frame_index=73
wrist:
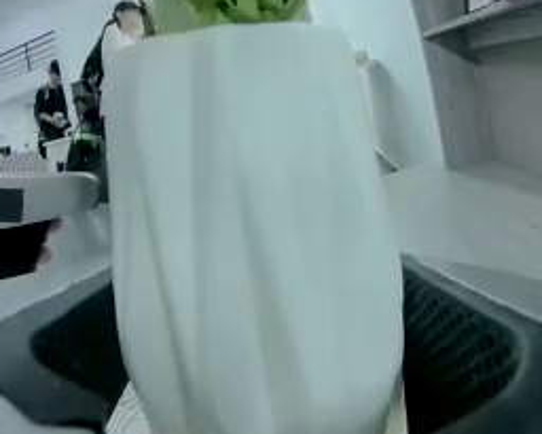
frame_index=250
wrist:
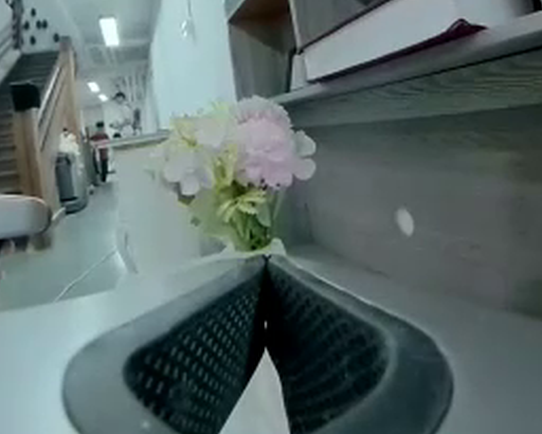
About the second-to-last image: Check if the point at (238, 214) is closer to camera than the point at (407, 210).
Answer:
yep
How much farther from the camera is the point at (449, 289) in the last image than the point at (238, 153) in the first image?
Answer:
15.0in
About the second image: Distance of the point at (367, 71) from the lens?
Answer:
11.0in
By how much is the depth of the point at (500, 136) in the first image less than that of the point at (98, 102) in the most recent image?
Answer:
114.6in
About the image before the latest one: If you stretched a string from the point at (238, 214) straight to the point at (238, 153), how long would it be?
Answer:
0.5in
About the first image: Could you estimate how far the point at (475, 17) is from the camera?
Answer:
15.5in
